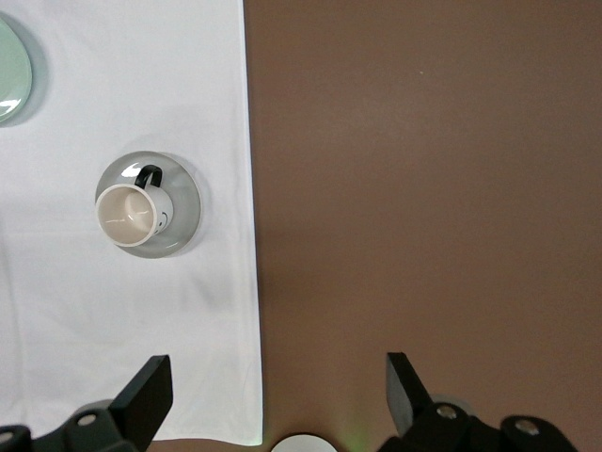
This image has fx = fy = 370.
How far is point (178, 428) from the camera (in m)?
0.71
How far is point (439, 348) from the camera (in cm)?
66.1
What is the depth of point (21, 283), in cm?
67.0
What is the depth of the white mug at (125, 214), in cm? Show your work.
Actual size ≈ 10.9 cm
Edges: (103, 228), (164, 192)
Size in pixels = √((164 − 103)² + (228 − 192)²) = 71 px
Depth = focal length × actual size / size in pixels = 370 × 10.9 / 71 = 56.8 cm
